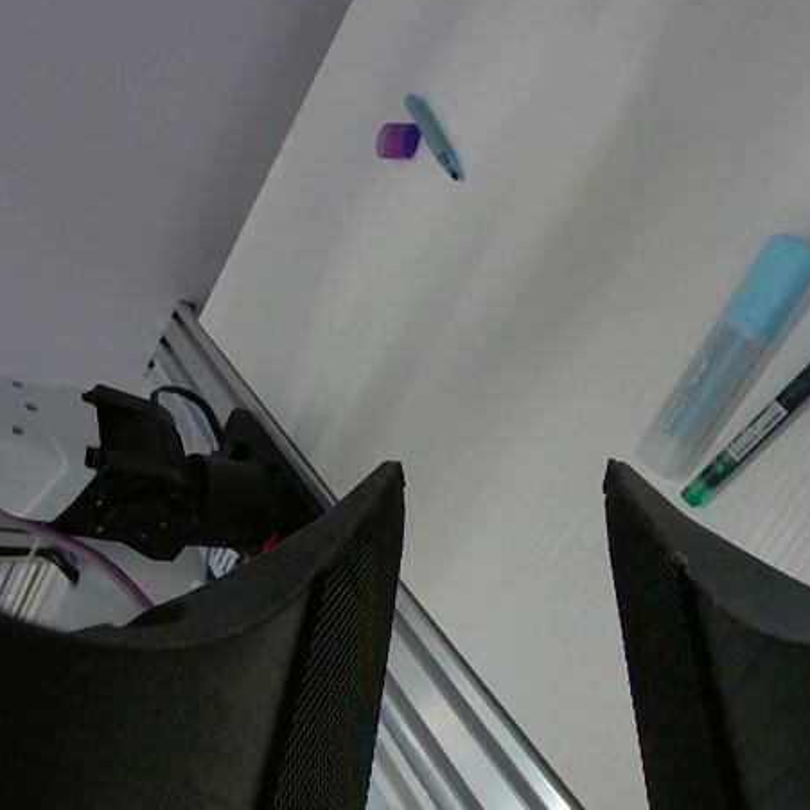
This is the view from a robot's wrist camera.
Query: If a wiper moved rightward across the whole photo, which would it pass later, the purple cap at x=397, y=140 or the small pale-blue pen cap at x=789, y=263?
Result: The small pale-blue pen cap.
Query: Which side edge of the image is the small pale-blue pen cap at x=789, y=263 not nearer to than the purple cap at x=397, y=140, left or right?
Result: Left.
